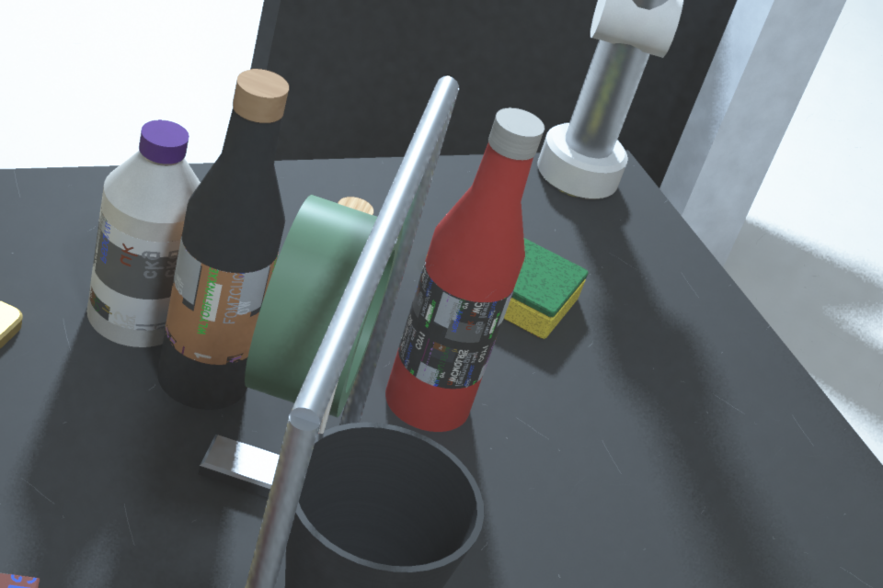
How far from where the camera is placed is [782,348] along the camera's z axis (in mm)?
1177

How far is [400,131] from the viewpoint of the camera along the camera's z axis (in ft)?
7.22

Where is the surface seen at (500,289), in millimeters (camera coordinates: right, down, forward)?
(37, -3, 932)

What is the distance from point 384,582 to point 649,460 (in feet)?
1.51

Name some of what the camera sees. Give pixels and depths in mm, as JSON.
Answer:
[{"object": "bottle", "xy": [465, 285], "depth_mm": 924}]

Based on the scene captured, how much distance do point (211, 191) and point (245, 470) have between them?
17.4 cm

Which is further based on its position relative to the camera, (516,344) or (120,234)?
(516,344)

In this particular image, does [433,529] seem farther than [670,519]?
No

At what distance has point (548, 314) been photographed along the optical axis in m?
1.09

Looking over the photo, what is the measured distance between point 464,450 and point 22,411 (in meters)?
0.29

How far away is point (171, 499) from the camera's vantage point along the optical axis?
897 mm

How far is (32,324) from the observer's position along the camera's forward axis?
0.98m

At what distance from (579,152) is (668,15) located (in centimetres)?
14.6

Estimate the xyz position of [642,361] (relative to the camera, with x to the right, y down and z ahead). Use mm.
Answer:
(151, 51, 1119)

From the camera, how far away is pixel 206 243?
885 millimetres

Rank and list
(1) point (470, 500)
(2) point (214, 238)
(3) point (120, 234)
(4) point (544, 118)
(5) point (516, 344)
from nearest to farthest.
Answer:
1. (1) point (470, 500)
2. (2) point (214, 238)
3. (3) point (120, 234)
4. (5) point (516, 344)
5. (4) point (544, 118)

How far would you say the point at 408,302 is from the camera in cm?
110.4

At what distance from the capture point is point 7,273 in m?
1.02
